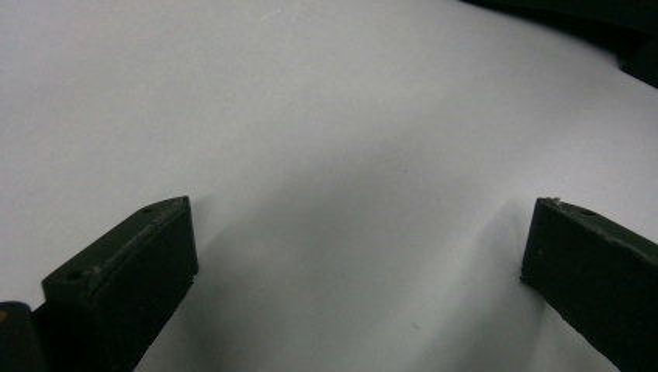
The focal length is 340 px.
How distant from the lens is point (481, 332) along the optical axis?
98 millimetres

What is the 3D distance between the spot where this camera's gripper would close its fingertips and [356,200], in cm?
0.3

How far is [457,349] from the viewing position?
96 millimetres

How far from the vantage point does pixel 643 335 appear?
0.061 meters

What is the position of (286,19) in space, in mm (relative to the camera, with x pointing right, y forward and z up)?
(-19, 150, 75)

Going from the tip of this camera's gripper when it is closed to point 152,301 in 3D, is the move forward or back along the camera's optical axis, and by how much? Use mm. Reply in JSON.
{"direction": "back", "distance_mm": 45}

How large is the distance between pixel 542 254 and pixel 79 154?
6.03 inches

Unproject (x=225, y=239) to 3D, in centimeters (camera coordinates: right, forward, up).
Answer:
(-3.4, 11.0, -1.7)

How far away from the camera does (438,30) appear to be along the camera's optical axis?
0.146 meters

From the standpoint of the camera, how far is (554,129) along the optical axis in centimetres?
12.5

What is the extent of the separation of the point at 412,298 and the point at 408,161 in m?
0.047

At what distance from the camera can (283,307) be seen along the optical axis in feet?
0.332

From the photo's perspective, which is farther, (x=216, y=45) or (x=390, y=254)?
(x=216, y=45)

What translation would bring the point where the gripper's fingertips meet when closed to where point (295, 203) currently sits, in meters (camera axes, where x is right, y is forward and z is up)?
(-0.021, 0.001, 0.001)

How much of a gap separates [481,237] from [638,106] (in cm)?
8.6

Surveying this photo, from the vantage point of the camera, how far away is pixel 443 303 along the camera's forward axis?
0.101 meters

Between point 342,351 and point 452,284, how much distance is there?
0.039m

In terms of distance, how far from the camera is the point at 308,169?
12.0 centimetres

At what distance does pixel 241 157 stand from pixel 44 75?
95mm

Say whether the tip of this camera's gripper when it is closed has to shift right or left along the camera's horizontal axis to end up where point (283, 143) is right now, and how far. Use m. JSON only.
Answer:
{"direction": "left", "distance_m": 0.026}

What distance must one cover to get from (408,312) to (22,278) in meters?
0.121

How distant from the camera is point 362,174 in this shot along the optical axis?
11.9cm

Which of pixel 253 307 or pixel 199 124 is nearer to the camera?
pixel 253 307

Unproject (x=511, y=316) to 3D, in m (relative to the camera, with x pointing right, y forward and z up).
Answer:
(0.054, 0.099, -0.039)

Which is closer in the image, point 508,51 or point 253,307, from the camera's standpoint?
point 253,307
